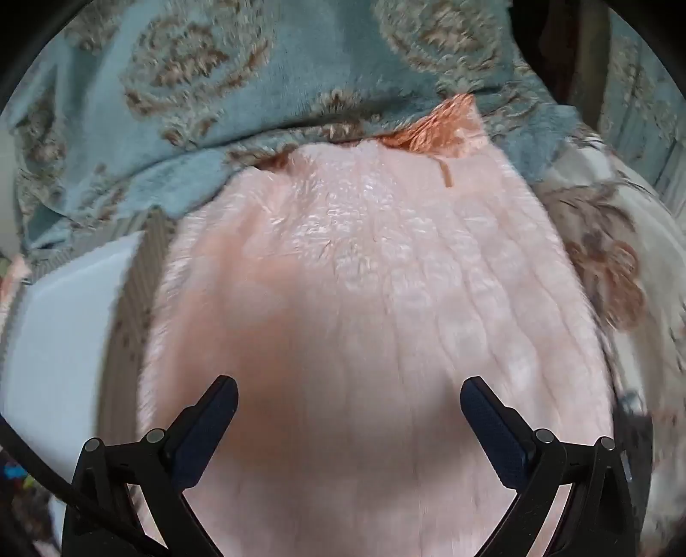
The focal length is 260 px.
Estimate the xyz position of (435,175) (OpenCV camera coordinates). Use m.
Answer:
(0.075, -0.108, 0.193)

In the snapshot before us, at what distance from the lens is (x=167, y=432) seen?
6.2 cm

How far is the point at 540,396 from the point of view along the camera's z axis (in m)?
0.104

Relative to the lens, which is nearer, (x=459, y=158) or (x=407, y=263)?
(x=407, y=263)

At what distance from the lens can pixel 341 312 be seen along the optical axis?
0.456ft

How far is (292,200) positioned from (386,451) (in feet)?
0.548

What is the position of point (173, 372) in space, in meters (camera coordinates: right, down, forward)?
(-0.082, 0.033, 0.104)

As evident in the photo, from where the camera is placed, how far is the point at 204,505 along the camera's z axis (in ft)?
0.271

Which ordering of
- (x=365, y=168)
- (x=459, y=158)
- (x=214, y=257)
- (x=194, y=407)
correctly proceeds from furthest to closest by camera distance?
1. (x=459, y=158)
2. (x=365, y=168)
3. (x=214, y=257)
4. (x=194, y=407)

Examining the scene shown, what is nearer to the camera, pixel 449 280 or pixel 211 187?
pixel 449 280

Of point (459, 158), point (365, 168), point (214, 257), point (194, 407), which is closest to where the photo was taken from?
point (194, 407)

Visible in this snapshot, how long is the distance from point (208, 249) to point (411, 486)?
0.165 metres

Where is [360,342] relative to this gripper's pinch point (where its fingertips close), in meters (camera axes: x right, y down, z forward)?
(0.006, -0.018, 0.001)

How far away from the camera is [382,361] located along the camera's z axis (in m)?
0.125

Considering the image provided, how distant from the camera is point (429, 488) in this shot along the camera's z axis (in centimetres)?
8.9

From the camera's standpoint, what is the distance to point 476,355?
0.123 meters

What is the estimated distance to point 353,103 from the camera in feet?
0.658

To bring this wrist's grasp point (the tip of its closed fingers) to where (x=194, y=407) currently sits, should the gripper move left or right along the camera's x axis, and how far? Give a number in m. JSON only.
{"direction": "left", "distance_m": 0.054}

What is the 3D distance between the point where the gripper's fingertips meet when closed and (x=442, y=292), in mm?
71

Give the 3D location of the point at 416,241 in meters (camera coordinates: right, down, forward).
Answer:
(0.045, -0.040, 0.160)

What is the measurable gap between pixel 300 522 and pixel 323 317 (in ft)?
0.335

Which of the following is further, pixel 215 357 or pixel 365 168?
pixel 365 168

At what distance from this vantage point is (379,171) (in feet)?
0.603

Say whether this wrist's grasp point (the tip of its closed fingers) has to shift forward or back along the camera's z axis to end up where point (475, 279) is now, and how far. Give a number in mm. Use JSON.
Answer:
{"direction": "forward", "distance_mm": 19}

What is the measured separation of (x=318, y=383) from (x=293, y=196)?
13.2 centimetres

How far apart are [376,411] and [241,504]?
0.077 metres

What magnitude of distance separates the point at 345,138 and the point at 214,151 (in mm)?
138
